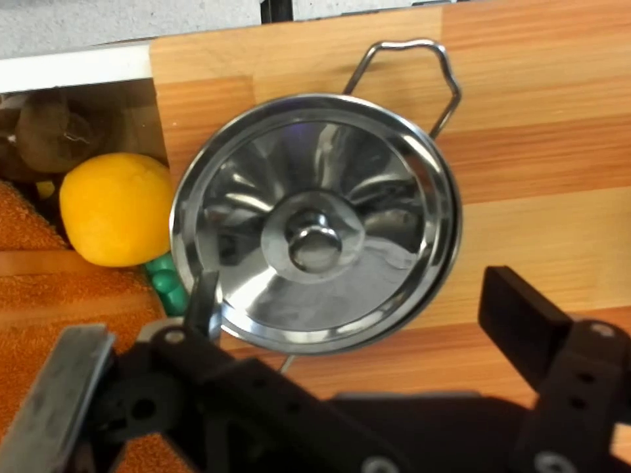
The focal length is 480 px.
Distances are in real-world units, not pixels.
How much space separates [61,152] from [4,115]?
3.3 centimetres

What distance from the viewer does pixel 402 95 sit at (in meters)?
0.191

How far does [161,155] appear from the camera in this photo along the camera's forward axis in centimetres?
26.9

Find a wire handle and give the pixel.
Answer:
(451, 86)

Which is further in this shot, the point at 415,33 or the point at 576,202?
the point at 576,202

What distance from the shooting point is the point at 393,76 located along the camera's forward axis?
188 mm

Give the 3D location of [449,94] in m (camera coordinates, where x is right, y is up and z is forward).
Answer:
(0.052, 0.056, 0.193)

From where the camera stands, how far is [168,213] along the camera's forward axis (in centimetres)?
24.1

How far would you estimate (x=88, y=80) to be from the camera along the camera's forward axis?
0.184 metres

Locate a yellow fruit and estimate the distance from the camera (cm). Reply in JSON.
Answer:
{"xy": [116, 210], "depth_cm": 23.1}

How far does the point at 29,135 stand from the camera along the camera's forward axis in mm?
227

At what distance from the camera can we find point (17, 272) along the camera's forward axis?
226 mm

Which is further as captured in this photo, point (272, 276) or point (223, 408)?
point (272, 276)

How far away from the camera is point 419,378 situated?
9.84 inches

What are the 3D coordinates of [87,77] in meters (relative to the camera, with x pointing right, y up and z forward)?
(-0.090, 0.063, 0.184)

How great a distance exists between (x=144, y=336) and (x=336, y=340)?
7.6 centimetres

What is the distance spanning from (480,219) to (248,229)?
0.107 meters

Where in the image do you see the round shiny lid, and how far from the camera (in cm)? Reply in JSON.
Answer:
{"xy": [310, 298], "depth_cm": 17.2}

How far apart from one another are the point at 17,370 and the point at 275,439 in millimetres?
191

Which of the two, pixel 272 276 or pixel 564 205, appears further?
pixel 564 205
